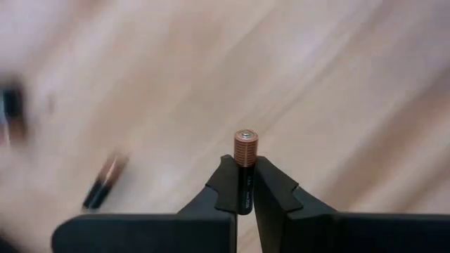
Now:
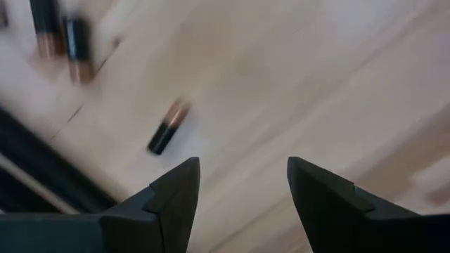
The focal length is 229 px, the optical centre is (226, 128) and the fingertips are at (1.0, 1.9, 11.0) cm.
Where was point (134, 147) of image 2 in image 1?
[69, 203]
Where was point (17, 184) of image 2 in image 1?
out of view
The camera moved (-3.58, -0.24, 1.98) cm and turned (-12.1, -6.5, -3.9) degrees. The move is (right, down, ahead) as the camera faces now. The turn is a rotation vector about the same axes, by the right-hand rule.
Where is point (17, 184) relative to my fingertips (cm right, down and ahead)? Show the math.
Match in image 1: out of view, so can't triangulate
Depth ≈ 20.7 cm
Right of the camera ≈ -19.2 cm
Down from the camera ≈ 5.1 cm
From the fingertips = (right, down, depth) − fingertips = (-19.2, 5.1, 20.7) − (1.0, 1.9, 11.0) = (-20.2, 3.2, 9.7) cm
Would closing now pinch that exact spot? no
